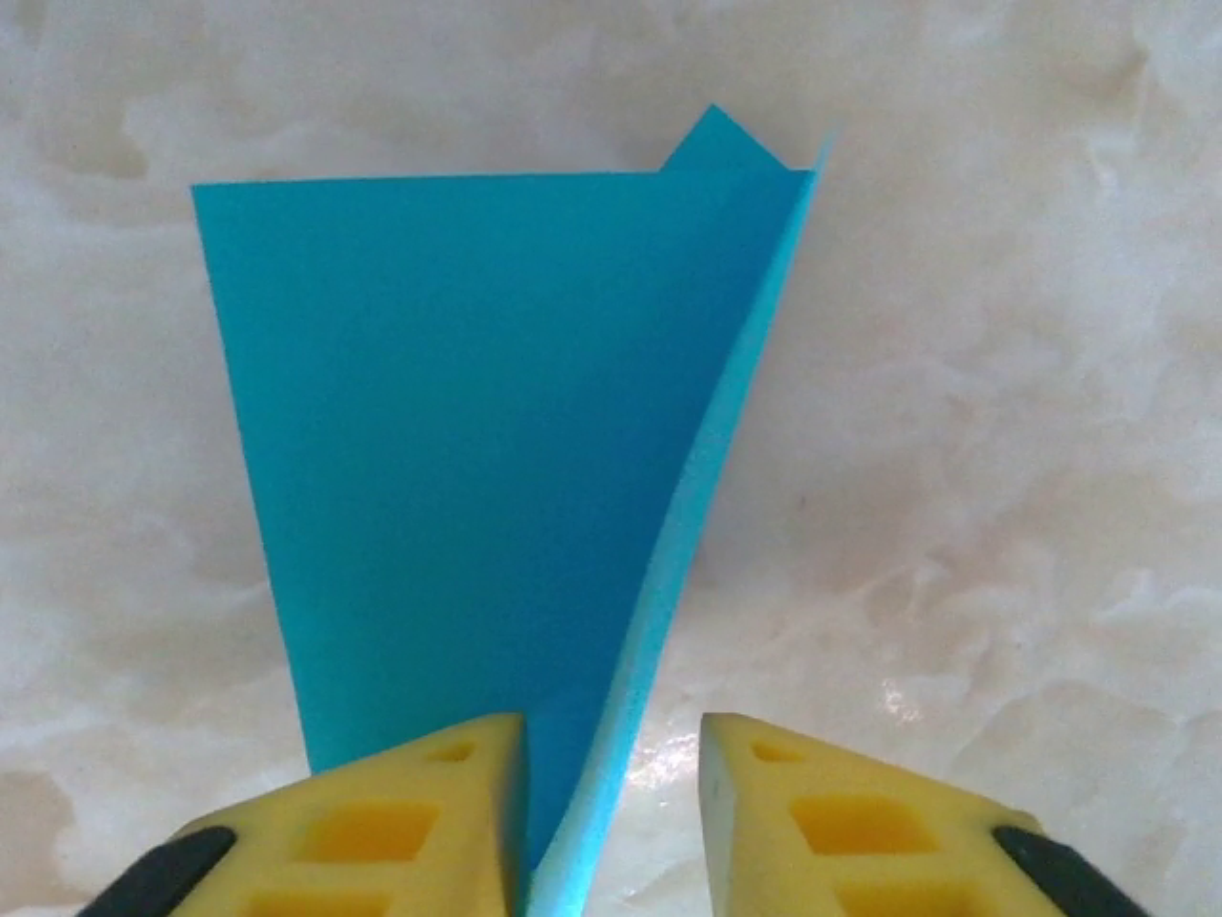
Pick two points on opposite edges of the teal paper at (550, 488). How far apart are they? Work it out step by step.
Real size ≈ 10.8 cm
Edges: (503, 175), (603, 837)
Apparent size = √((603 − 503)² + (837 − 175)²) = 670 px
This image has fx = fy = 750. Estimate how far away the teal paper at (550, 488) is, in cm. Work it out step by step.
Distance from the camera = focal length × real size ÷ apparent size = 750 × 10.8 ÷ 670 = 12.1 cm
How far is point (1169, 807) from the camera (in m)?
0.141
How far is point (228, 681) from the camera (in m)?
0.115
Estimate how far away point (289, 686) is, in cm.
11.7
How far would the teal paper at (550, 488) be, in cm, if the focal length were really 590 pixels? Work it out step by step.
Distance from the camera = focal length × real size ÷ apparent size = 590 × 10.8 ÷ 670 = 9.5 cm
